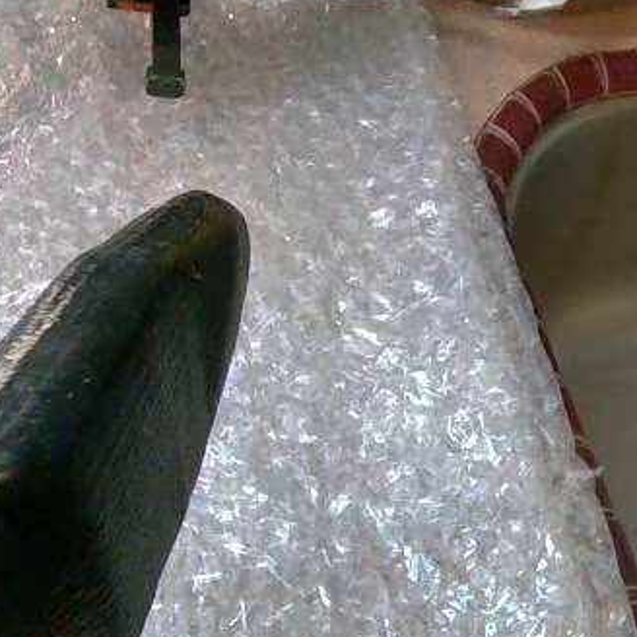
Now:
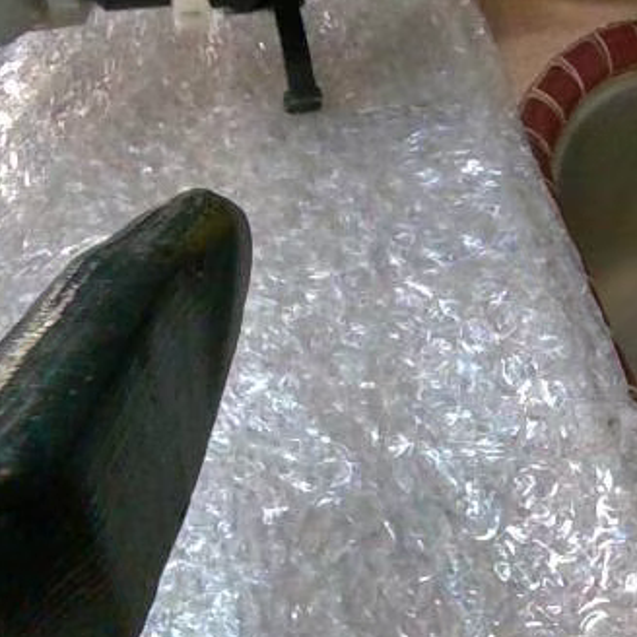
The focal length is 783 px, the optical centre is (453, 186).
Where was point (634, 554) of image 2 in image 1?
[571, 624]
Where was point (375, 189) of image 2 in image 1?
[328, 228]
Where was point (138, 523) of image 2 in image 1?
on the gripper
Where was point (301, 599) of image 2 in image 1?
out of view
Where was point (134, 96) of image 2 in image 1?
[82, 131]
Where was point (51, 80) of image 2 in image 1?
out of view
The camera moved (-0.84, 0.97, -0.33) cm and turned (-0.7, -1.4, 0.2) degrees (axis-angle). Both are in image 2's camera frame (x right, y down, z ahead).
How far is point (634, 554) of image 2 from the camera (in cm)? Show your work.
In image 1: (571, 624)
Lens distortion: small
Corrected for the turn = (571, 624) rotated by (0.7, 1.4, -0.2) degrees = (591, 613)
Disparity in y = 613 - 554 = 59 px
Pixels from centre = 613 - 186 = 427 px
Depth = (focal length * move down - pixels from centre * move ahead) / disparity = (783 * 0.97 - 427 * (-0.33)) / 59 = (759.51 - (-140.91)) / 59 = 900.42 / 59 = 15.3 cm
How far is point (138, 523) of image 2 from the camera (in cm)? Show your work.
In image 1: it moves with the camera, so can't triangulate
Depth: about 6.8 cm
